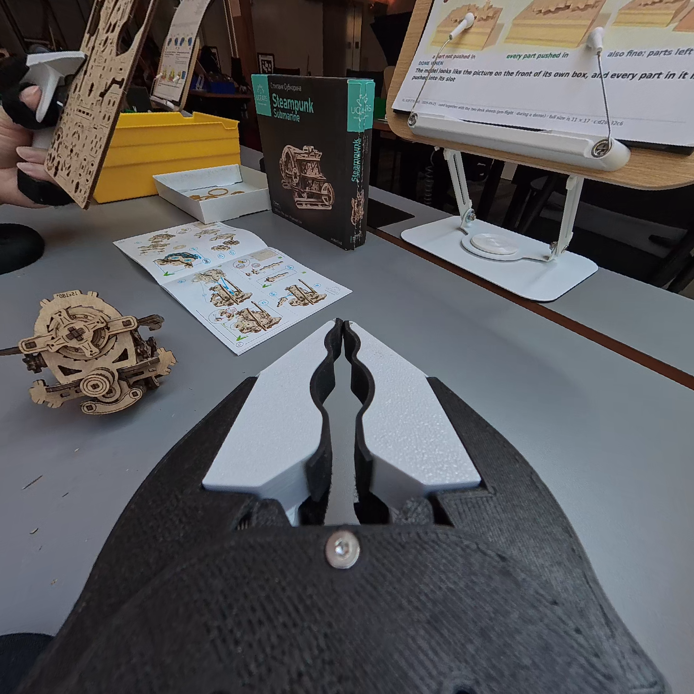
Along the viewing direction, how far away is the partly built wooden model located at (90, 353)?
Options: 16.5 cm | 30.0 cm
16.5 cm
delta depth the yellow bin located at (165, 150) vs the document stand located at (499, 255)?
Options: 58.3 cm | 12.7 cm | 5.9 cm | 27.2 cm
12.7 cm
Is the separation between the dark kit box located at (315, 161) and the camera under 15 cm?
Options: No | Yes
No
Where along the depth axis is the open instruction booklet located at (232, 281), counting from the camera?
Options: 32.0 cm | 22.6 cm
32.0 cm
